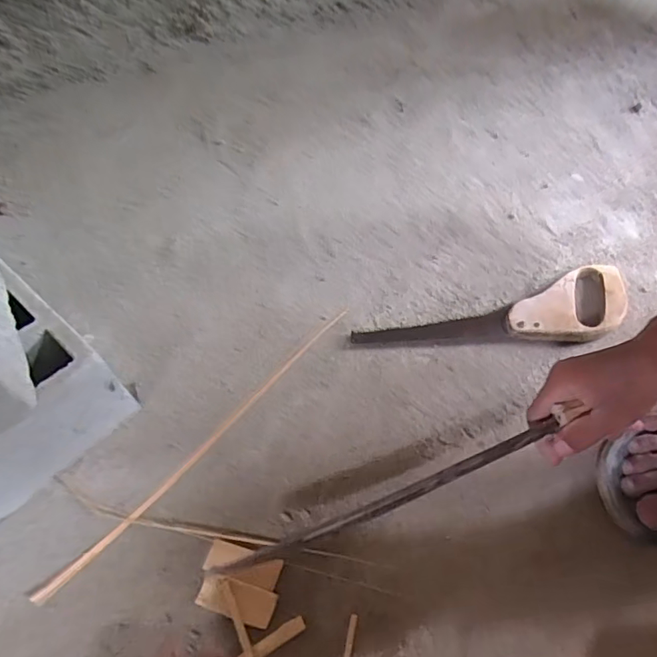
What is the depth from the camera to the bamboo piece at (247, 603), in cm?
41.9
